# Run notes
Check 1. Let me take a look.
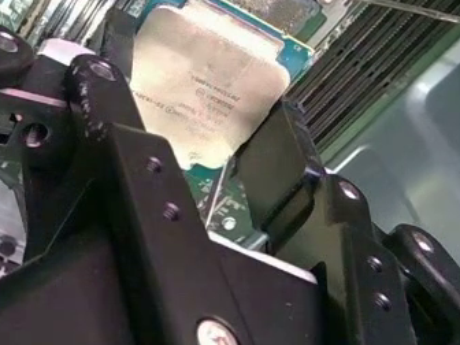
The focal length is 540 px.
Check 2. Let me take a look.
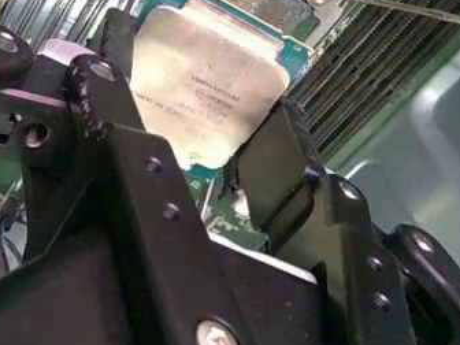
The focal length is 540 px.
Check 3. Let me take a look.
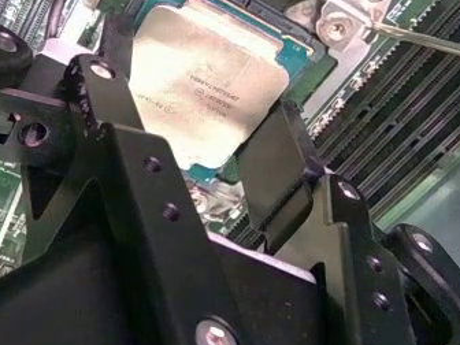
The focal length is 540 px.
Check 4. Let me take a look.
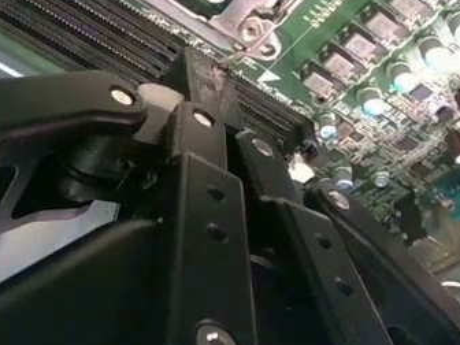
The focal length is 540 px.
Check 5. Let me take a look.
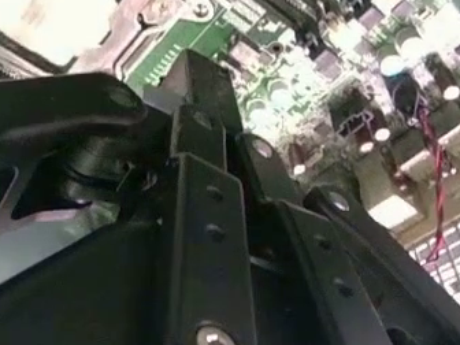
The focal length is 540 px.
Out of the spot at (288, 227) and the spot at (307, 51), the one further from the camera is the spot at (307, 51).
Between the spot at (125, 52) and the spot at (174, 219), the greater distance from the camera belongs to the spot at (125, 52).
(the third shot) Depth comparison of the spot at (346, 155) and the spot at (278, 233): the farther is the spot at (346, 155).
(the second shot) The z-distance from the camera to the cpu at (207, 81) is 0.14 m.
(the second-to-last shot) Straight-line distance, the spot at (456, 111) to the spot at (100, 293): 0.19 m.
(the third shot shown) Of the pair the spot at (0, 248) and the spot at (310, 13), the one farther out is the spot at (0, 248).
